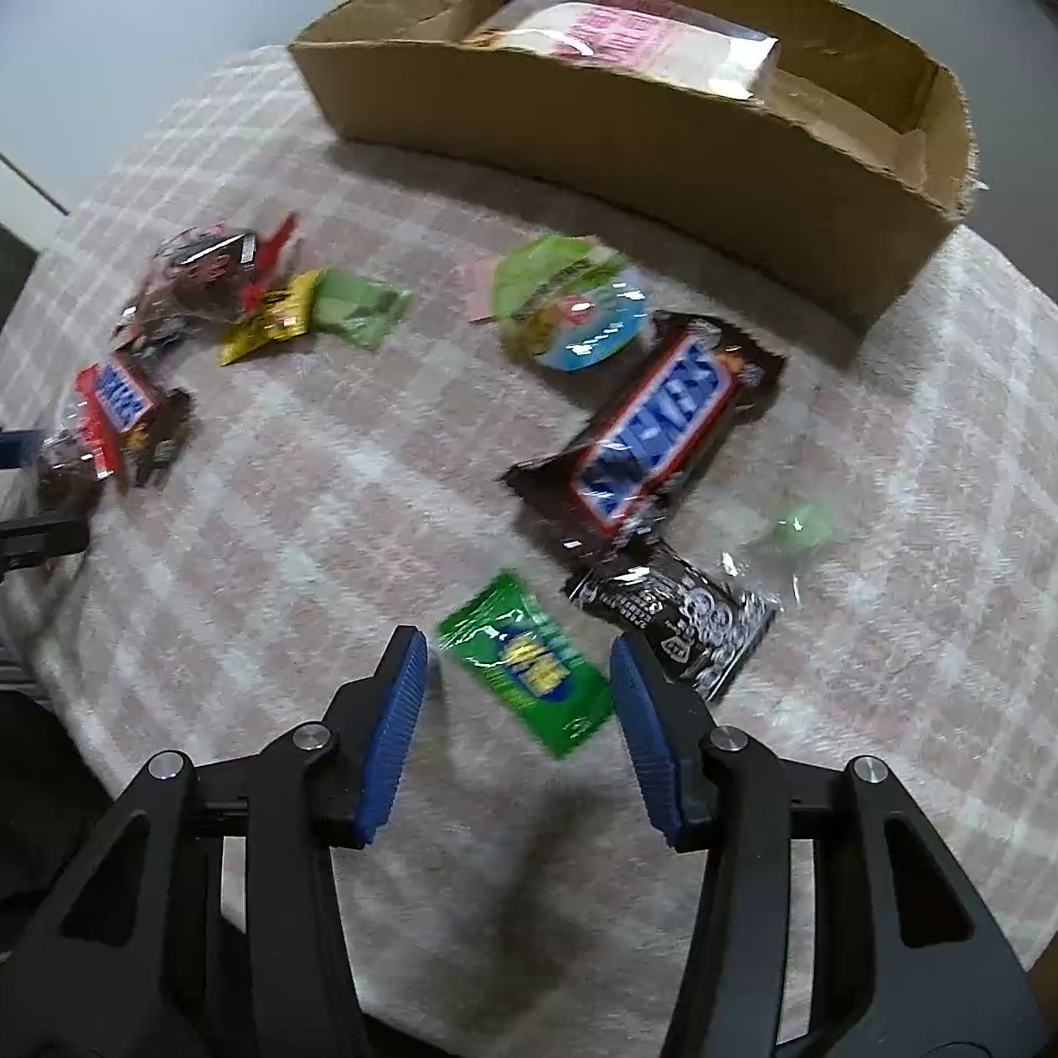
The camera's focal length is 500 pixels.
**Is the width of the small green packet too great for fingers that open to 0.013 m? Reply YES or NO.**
YES.

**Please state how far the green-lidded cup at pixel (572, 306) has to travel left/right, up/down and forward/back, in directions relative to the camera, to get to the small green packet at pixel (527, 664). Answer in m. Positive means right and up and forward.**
-0.012, -0.093, -0.004

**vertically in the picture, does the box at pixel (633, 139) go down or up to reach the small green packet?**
down

